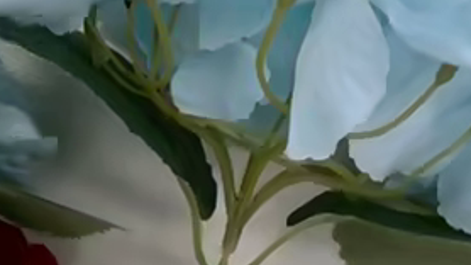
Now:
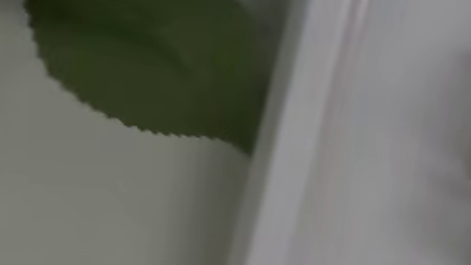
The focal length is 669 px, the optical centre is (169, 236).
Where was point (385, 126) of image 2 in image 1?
out of view
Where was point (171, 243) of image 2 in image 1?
out of view
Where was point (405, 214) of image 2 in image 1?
out of view
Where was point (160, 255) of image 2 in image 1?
out of view
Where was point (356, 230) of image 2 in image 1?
out of view
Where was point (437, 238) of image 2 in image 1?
out of view
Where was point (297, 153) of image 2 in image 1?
out of view
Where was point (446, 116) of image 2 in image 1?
out of view
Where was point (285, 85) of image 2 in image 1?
out of view
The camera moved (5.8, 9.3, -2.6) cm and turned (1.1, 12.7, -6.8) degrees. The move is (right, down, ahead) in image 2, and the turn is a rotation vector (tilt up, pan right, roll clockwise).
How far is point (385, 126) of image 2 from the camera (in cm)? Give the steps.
In image 1: out of view, so can't triangulate
Depth ≈ 23.0 cm
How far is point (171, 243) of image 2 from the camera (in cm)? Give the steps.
In image 1: out of view, so can't triangulate
Depth ≈ 25.6 cm
